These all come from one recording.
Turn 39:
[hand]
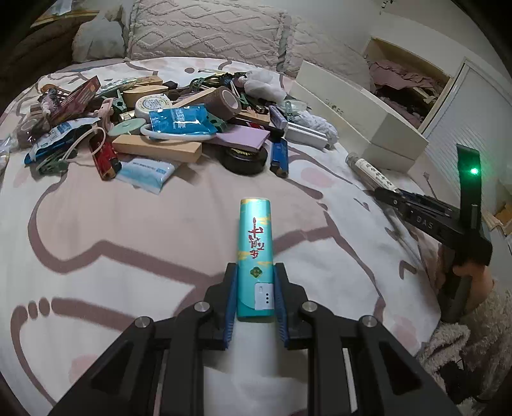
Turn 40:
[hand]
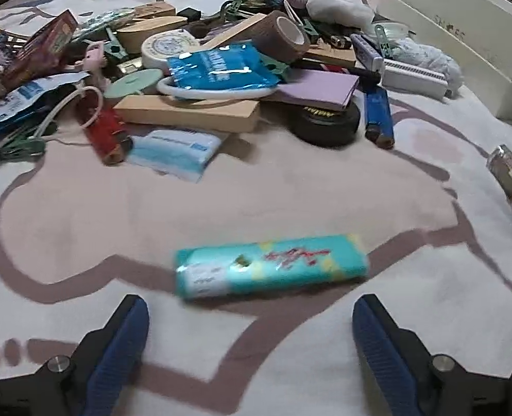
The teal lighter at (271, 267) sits 12.2 cm from the camera.
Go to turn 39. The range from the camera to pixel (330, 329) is 6.3 cm.
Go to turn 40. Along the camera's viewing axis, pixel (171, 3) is 37.8 cm out.
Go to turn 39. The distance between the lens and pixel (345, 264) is 14.2 cm.
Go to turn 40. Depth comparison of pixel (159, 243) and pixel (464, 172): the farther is pixel (464, 172).
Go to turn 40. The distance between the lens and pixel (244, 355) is 10.4 cm.
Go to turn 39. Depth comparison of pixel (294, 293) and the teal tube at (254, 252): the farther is the teal tube at (254, 252).
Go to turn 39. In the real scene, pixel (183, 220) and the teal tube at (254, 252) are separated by 5.6 cm, point to point.
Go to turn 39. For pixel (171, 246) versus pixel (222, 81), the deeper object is pixel (222, 81).
